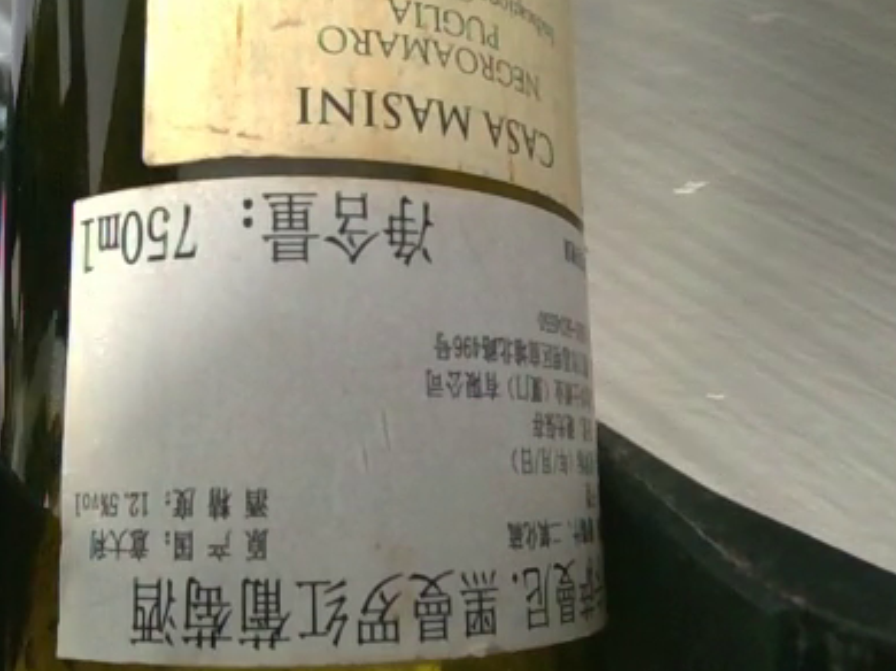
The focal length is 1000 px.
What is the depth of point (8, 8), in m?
0.623
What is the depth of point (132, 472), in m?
0.094
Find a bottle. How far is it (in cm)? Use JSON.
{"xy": [299, 660], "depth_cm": 9.0}
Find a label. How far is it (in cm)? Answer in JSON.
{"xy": [334, 508], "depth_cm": 9.2}
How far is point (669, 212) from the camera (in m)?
0.341
